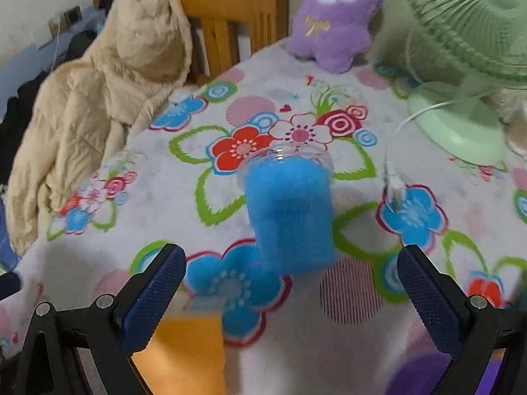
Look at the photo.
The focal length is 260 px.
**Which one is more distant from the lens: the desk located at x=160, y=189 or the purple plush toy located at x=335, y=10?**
the purple plush toy

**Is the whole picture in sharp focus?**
No, the picture looks soft and somewhat blurry, especially close to the camera.

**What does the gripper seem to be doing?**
It seems to be moving in with its fingers open to pick up the blue cup-shaped object in front of it.

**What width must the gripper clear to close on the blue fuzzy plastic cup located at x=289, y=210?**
2.3 in

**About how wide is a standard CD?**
A standard CD is 12 centimetres across.

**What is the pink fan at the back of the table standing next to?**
The fan is actually pale green, and it stands near a purple plush toy.

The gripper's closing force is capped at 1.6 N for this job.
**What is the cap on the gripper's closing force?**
The closing force is capped at 1.6 N.

